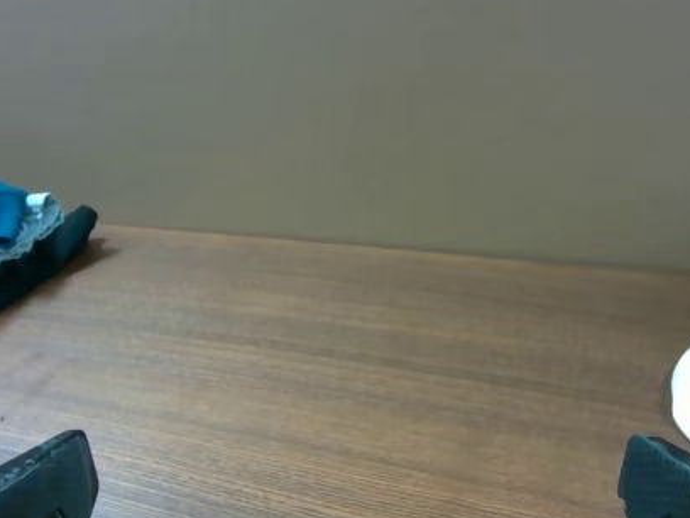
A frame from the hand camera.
Relative to the camera, the surface at column 137, row 506 sits at a depth of 0.327 m.
In the real scene, the surface at column 312, row 261 and the surface at column 137, row 506 are separated by 0.344 m, point to point.
Between the surface at column 675, row 197 and the surface at column 619, row 430, the greater distance from the camera belongs to the surface at column 675, row 197.
In this image, the depth of the surface at column 582, row 292 is roughly 0.537 m.
Measured from the camera, the surface at column 575, row 77 is 0.518 m away.
Seen from the camera, the surface at column 503, row 461 lies at a depth of 0.342 m.
